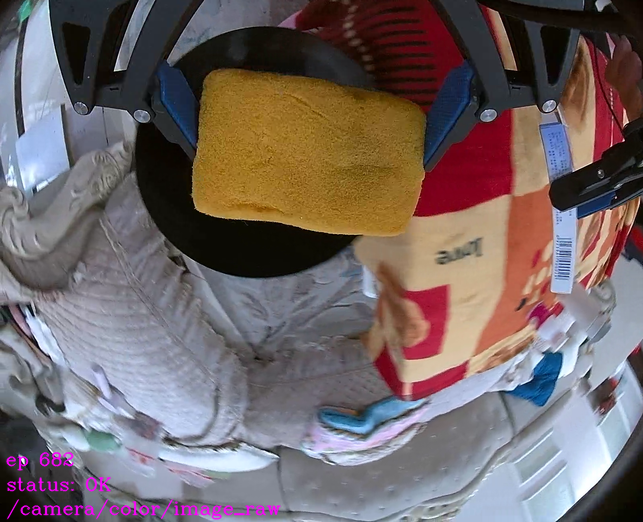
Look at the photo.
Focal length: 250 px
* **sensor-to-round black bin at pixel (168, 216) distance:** 18.2 cm
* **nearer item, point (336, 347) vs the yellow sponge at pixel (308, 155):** the yellow sponge at pixel (308, 155)
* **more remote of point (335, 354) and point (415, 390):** point (335, 354)
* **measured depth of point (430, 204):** 18.5 cm
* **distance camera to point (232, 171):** 9.0 cm
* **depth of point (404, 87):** 14.0 cm
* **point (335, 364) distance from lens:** 93.4 cm
